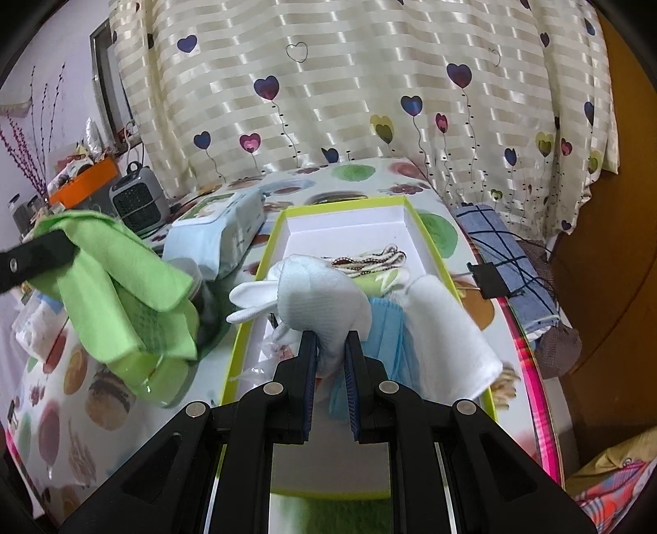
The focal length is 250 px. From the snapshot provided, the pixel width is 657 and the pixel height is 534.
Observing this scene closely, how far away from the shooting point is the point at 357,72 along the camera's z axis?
417 mm

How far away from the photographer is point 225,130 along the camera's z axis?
1.628 ft

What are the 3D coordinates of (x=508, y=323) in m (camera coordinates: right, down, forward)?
(0.153, 0.040, 0.170)

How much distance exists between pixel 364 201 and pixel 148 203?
411 mm

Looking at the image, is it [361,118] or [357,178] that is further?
[361,118]

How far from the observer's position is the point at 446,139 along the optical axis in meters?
0.490

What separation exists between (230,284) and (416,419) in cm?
23.8

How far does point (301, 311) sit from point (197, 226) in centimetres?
18.8

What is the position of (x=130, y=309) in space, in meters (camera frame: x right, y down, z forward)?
(-0.102, 0.018, 0.102)

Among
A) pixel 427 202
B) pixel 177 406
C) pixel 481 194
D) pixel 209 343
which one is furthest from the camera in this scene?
pixel 481 194

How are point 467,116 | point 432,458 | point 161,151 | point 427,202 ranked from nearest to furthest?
point 432,458, point 427,202, point 467,116, point 161,151

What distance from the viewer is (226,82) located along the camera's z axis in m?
0.427

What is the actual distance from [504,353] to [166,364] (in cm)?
25.2

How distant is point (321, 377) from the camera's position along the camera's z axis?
0.390ft

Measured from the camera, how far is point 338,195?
1.283 feet

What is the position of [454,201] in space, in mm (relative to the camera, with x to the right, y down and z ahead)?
(340, -198, 591)

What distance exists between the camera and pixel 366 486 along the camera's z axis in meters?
0.105

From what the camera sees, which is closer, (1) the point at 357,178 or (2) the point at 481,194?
(1) the point at 357,178

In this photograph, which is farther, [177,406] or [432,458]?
[177,406]

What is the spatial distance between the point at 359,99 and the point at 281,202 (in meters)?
0.317

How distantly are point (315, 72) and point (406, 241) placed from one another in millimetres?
434

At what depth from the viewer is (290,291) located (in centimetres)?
11.8

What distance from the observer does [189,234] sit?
23.9 centimetres
